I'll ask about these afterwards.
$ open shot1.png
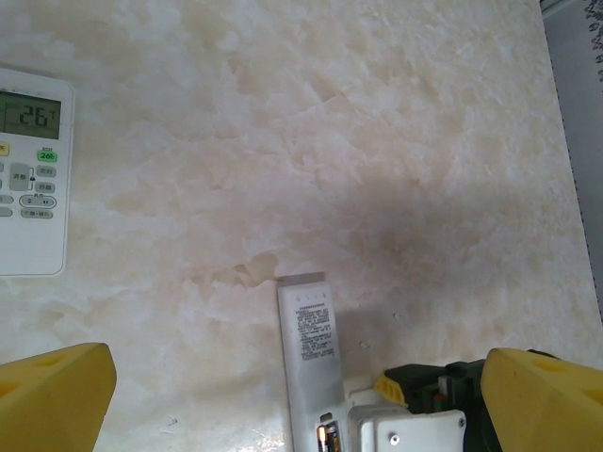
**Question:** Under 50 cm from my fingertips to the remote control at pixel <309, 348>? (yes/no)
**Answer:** Yes

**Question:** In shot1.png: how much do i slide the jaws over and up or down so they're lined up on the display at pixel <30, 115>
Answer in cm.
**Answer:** 17.1 cm to the left, 3.5 cm up

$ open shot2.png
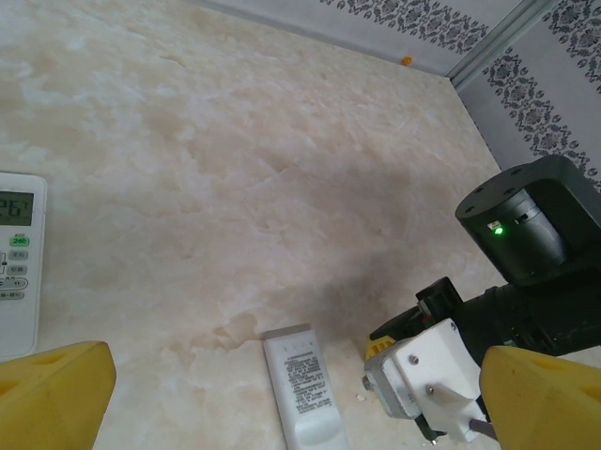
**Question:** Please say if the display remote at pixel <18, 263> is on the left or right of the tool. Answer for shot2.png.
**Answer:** Left

